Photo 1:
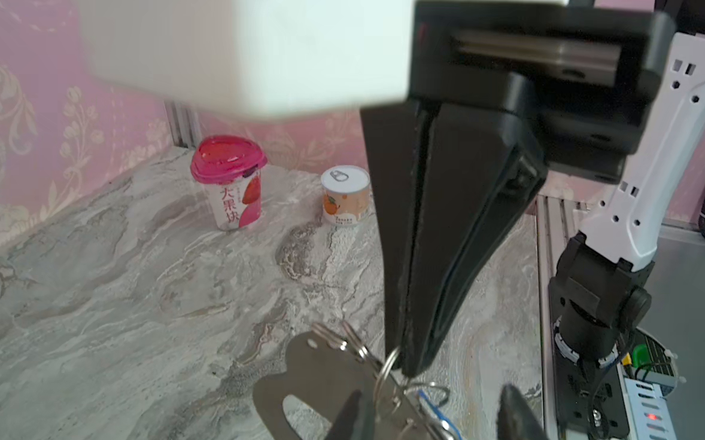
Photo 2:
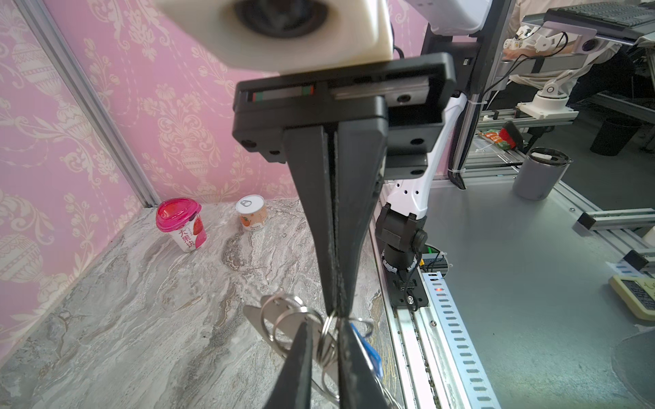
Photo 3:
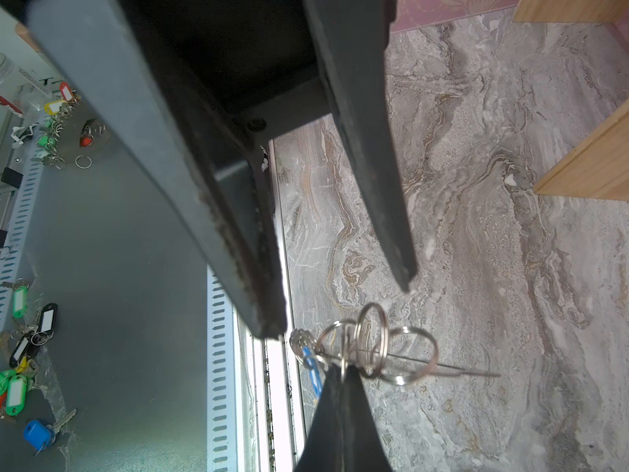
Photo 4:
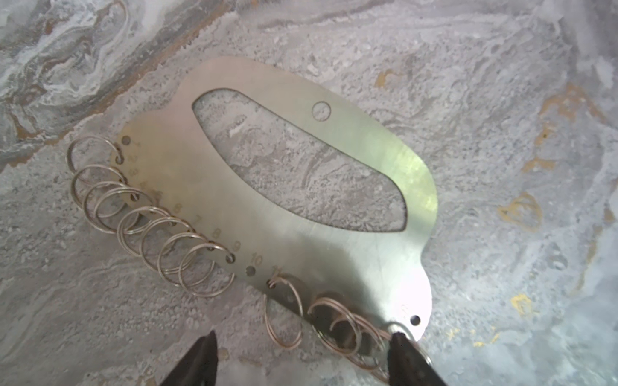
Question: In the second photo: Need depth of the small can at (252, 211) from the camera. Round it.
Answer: 59 cm

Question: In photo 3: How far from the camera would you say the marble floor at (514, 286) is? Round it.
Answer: 36 cm

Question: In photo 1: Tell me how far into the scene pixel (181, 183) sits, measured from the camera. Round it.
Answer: 76 cm

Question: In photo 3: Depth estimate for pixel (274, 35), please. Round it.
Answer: 8 cm

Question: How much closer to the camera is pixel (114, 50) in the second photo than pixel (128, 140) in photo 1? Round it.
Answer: 26 cm

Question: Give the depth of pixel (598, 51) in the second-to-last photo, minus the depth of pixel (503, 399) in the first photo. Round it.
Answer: 37 cm

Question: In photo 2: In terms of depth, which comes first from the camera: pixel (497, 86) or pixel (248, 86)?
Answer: pixel (248, 86)

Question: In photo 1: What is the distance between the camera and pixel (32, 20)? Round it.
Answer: 63 cm

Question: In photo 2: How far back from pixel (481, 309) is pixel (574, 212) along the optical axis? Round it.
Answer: 16 cm

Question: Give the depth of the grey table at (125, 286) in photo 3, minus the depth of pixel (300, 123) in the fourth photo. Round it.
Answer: 34 cm

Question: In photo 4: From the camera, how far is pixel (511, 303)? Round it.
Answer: 12 cm

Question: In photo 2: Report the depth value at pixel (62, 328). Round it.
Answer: 46 cm

